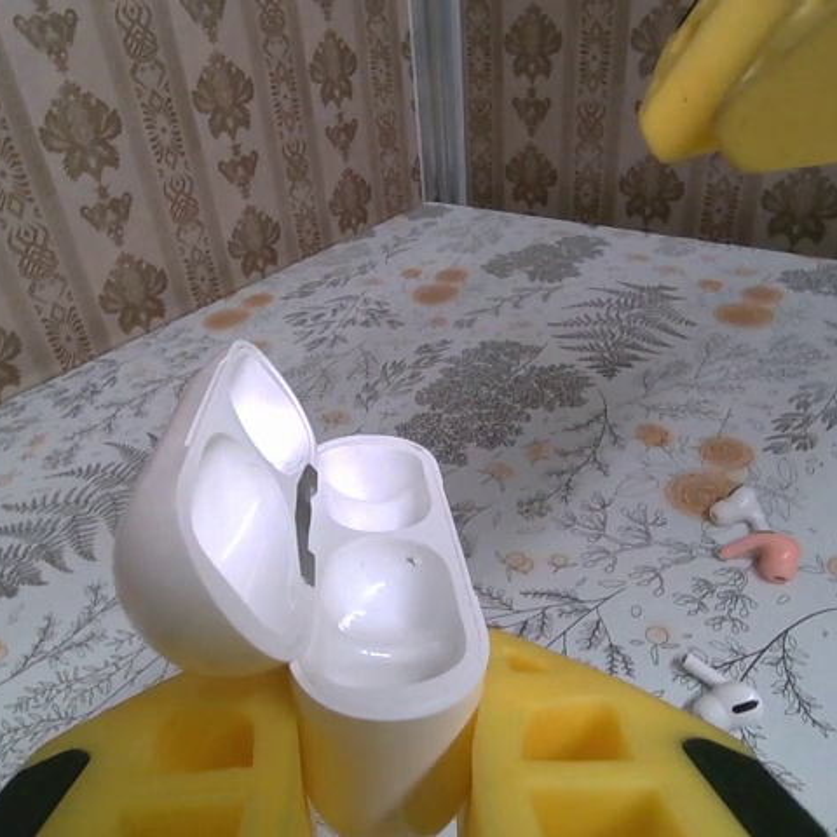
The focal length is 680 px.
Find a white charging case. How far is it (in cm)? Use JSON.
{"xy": [248, 574], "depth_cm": 6.6}
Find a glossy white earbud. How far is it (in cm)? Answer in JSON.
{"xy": [740, 506], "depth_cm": 31.8}
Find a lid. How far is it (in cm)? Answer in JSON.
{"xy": [213, 558], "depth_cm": 6.3}
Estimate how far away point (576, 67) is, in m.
0.687
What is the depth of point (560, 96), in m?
0.713
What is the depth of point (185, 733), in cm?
6.8
